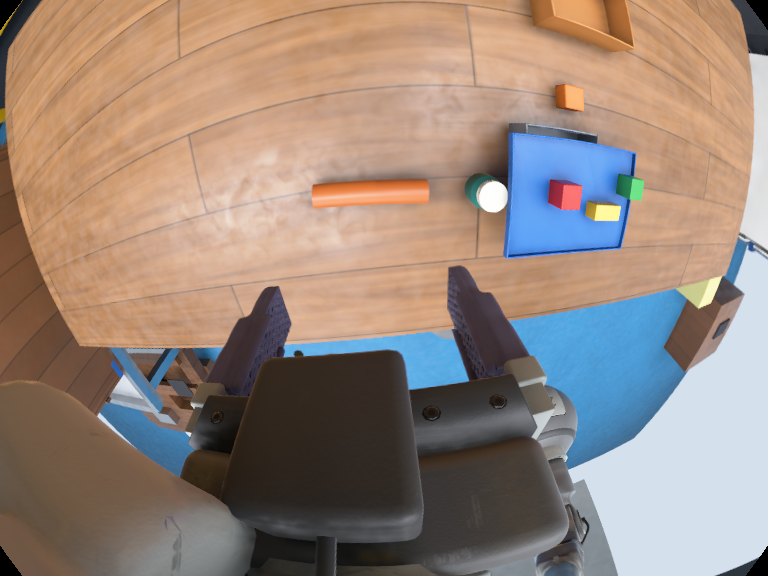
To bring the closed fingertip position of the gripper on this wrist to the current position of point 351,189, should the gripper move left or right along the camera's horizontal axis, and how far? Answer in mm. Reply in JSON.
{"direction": "left", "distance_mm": 33}

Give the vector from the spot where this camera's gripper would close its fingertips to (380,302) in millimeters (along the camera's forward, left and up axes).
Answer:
(336, -5, -21)

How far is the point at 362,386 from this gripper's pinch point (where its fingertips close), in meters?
0.111

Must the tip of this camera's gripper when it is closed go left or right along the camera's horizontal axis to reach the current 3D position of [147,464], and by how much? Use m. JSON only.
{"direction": "left", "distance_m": 0.021}

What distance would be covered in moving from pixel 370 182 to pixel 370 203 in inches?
1.16

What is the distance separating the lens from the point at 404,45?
0.280 m

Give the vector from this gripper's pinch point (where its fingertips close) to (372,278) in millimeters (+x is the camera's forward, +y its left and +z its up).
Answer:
(310, 8, 21)

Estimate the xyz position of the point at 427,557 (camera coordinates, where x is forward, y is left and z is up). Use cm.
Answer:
(3.4, -0.8, -5.0)

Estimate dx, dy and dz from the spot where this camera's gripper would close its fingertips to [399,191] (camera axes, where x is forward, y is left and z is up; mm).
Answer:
(203, -32, 135)

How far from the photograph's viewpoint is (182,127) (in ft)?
1.016

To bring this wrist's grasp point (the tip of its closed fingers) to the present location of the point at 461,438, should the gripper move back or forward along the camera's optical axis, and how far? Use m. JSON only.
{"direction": "back", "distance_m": 0.101}

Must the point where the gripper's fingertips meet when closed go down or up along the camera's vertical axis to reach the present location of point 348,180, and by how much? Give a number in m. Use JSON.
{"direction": "up", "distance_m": 0.161}

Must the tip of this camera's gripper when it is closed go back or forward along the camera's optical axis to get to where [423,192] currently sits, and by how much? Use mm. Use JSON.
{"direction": "forward", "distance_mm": 204}

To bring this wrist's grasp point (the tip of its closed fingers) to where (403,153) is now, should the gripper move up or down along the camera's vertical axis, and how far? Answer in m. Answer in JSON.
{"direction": "up", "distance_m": 0.197}

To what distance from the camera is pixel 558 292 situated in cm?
50.2

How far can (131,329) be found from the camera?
1.681 ft

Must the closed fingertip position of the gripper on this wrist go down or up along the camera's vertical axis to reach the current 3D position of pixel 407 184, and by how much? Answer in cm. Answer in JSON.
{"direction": "up", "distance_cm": 14.6}

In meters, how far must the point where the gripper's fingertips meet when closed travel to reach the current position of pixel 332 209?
0.283

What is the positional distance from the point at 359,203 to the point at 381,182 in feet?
0.138

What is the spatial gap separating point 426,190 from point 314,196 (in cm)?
15.3
